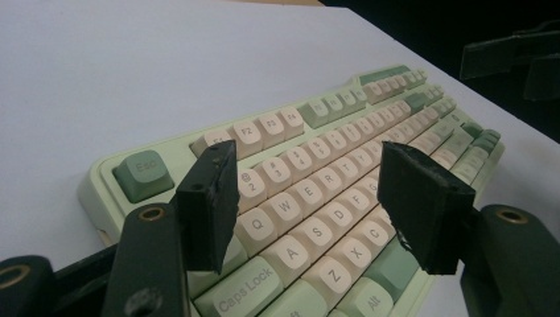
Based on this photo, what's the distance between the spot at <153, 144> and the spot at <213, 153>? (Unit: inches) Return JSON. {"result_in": 2.5}
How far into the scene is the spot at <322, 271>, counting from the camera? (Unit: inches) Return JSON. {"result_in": 4.9}
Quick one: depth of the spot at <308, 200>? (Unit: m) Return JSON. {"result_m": 0.148}
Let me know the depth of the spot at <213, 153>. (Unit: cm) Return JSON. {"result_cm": 9.0}
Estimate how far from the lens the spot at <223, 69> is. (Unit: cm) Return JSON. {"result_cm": 27.0}
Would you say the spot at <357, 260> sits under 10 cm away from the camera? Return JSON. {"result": false}
